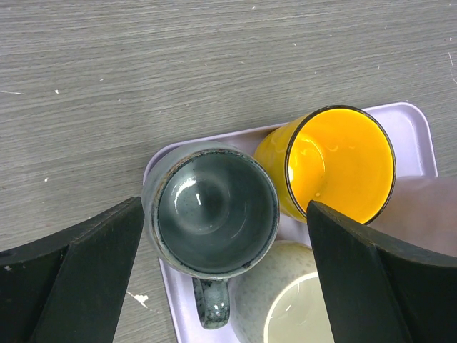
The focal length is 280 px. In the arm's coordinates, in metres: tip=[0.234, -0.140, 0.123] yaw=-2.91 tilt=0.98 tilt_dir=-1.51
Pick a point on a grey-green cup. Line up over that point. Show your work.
Grey-green cup: at (210, 198)
Spot straight below the gripper: (197, 199)
Gap right in the image ≈ 0.012 m
Gap up in the image ≈ 0.001 m
Image right, in the arm's axes = (cos(yaw), sin(yaw)) = (cos(-2.91), sin(-2.91)) = (-0.973, -0.230)
Image up, in the arm's axes = (-sin(yaw), cos(yaw)) = (0.230, -0.973)
Move = gap right * image right + gap up * image up = 0.012 * (-0.973, -0.230) + 0.001 * (0.230, -0.973) = (-0.011, -0.004) m
Target = tip + move = (0.234, -0.140) + (-0.011, -0.004) = (0.223, -0.144) m
Distance to move = sqrt((-0.011)^2 + (-0.004)^2) = 0.012 m
Already lined up (within 0.02 m)? 0.012 < 0.02, so yes
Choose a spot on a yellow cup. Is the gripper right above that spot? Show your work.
Yellow cup: at (332, 157)
Spot straight below the gripper: (197, 199)
Gap right in the image ≈ 0.121 m
Gap up in the image ≈ 0.040 m
Image right, in the arm's axes = (cos(yaw), sin(yaw)) = (cos(-2.91), sin(-2.91)) = (-0.973, -0.230)
Image up, in the arm's axes = (-sin(yaw), cos(yaw)) = (0.230, -0.973)
Move = gap right * image right + gap up * image up = 0.121 * (-0.973, -0.230) + 0.040 * (0.230, -0.973) = (-0.109, -0.067) m
Target = tip + move = (0.234, -0.140) + (-0.109, -0.067) = (0.125, -0.207) m
Distance to move = sqrt((-0.109)^2 + (-0.067)^2) = 0.128 m
Lined up (within 0.02 m)? 0.128 >= 0.02, so no
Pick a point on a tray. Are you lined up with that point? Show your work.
Tray: at (403, 121)
Spot straight below the gripper: (197, 199)
Gap right in the image ≈ 0.229 m
Gap up in the image ≈ 0.088 m
Image right, in the arm's axes = (cos(yaw), sin(yaw)) = (cos(-2.91), sin(-2.91)) = (-0.973, -0.230)
Image up, in the arm's axes = (-sin(yaw), cos(yaw)) = (0.230, -0.973)
Move = gap right * image right + gap up * image up = 0.229 * (-0.973, -0.230) + 0.088 * (0.230, -0.973) = (-0.203, -0.138) m
Target = tip + move = (0.234, -0.140) + (-0.203, -0.138) = (0.031, -0.278) m
Distance to move = sqrt((-0.203)^2 + (-0.138)^2) = 0.245 m
Lined up (within 0.02 m)? 0.245 >= 0.02, so no
